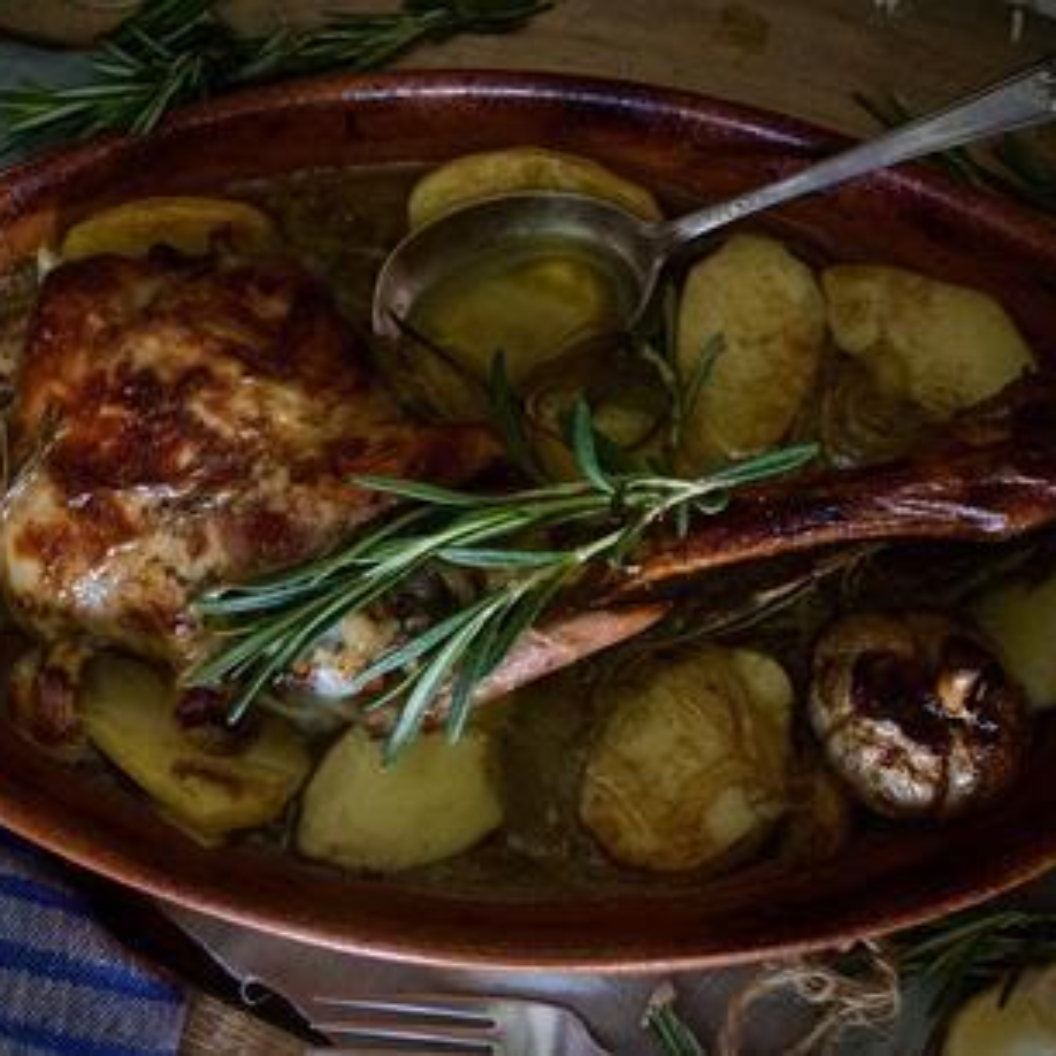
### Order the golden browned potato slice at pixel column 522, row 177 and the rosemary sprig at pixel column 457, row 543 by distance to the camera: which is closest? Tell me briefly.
The rosemary sprig sits closer.

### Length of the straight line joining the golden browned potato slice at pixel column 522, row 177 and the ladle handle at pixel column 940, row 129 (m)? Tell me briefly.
Approximately 0.104 meters.

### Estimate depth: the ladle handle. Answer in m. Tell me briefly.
0.630 meters, roughly.

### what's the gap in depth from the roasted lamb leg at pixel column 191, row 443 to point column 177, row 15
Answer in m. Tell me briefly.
Point column 177, row 15 is 0.111 meters farther back.

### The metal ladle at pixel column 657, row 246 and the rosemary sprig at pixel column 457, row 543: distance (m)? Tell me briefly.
Straight line: 0.119 meters.

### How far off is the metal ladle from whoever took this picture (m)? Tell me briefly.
Roughly 0.654 meters from the viewpoint.

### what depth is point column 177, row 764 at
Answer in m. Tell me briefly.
0.611 meters, roughly.

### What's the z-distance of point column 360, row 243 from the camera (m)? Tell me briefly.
0.679 meters.

